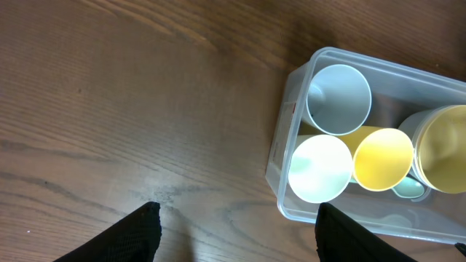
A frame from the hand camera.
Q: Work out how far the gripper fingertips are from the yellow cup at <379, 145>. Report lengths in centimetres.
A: 25.4
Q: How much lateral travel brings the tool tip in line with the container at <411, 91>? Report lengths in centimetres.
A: 23.4 right
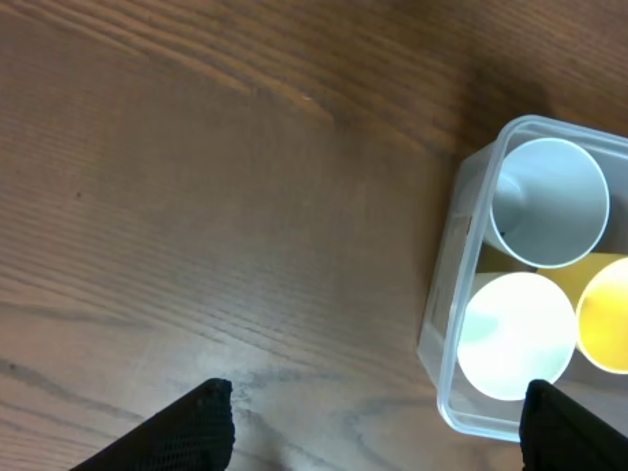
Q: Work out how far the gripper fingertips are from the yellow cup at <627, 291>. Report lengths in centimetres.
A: 25.2
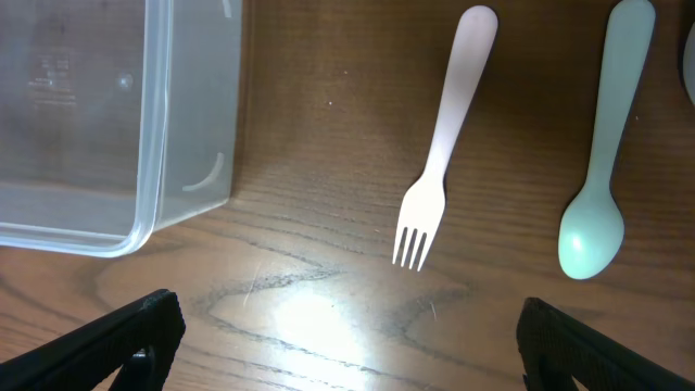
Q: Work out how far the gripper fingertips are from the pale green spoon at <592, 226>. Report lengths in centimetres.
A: 17.9
